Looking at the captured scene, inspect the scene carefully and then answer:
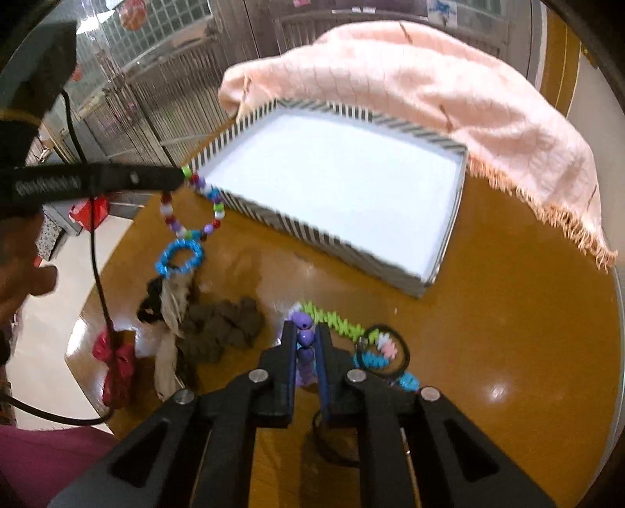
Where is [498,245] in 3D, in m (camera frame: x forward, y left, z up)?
(0.204, -0.223, 0.024)

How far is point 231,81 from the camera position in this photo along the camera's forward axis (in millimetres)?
329

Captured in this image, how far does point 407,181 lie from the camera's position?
26.0cm

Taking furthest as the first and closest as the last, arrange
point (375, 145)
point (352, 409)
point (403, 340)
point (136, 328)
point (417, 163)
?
point (375, 145) > point (417, 163) > point (136, 328) > point (403, 340) > point (352, 409)

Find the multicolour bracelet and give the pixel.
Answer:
(191,211)

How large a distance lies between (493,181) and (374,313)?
0.916 ft

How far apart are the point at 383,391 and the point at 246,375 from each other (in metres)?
0.048

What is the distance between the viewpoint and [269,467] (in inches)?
5.55

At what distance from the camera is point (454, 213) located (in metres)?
0.201

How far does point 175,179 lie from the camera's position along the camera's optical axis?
139 mm

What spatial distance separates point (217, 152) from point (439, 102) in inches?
14.30

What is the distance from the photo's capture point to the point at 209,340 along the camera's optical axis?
0.188 metres

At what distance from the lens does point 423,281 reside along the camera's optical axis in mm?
167

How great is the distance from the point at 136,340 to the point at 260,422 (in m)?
0.230

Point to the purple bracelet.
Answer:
(303, 332)

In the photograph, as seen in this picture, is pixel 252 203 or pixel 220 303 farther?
pixel 252 203

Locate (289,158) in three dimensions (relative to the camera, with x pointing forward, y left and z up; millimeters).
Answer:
(309, 18, 150)

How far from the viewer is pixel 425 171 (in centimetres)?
26.4

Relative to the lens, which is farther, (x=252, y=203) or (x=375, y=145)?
(x=375, y=145)
